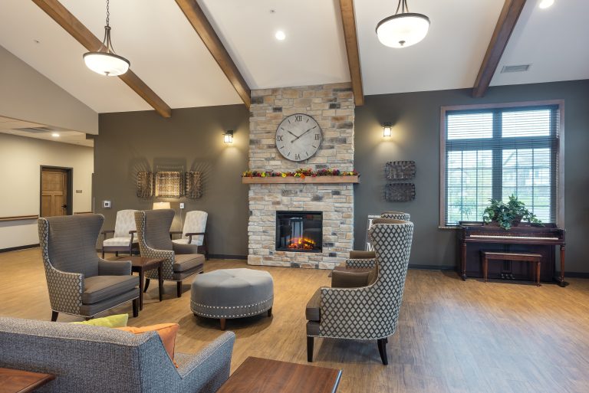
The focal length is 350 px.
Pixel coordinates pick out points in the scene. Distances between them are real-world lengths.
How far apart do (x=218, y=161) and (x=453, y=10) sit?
4.48m

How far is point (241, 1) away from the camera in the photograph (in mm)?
4461

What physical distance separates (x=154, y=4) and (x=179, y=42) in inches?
25.2

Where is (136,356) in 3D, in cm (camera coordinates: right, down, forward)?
(-44, 44, 97)

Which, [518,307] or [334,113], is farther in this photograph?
[334,113]

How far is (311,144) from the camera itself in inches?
235

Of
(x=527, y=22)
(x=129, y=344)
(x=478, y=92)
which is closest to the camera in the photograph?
(x=129, y=344)

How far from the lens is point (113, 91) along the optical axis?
21.7 ft

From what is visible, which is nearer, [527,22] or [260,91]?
[527,22]

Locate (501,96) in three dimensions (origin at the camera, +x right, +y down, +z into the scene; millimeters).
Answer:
(3289, -1581, 5539)

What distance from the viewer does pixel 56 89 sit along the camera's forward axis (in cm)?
651

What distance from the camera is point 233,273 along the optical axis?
3686mm

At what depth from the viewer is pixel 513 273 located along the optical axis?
16.9 feet

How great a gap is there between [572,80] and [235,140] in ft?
18.2

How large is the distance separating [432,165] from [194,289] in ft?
14.0

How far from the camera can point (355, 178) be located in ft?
18.7

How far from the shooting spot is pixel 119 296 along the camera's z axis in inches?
133

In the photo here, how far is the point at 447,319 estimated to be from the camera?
11.7ft

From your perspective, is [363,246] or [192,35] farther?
[363,246]

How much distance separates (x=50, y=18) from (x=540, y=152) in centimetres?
757

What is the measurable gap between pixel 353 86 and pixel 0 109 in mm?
5613

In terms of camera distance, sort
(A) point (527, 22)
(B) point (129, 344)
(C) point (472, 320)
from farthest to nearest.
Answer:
(A) point (527, 22) → (C) point (472, 320) → (B) point (129, 344)

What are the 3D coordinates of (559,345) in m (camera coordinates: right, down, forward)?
(2.25, 1.26, 2.97)
